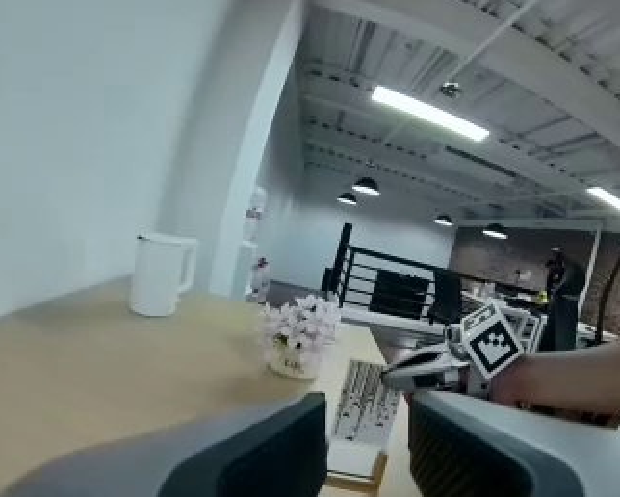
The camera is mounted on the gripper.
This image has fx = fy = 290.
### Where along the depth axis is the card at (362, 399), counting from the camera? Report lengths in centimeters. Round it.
Approximately 40 cm.

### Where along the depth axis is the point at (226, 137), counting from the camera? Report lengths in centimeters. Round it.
Approximately 143 cm.

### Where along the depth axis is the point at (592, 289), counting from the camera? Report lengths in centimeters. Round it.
Approximately 293 cm.

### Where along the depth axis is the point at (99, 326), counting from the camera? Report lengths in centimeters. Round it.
Approximately 67 cm.

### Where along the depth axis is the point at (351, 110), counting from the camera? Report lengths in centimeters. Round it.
Approximately 341 cm.

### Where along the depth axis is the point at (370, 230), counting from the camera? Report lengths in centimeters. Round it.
Approximately 419 cm.

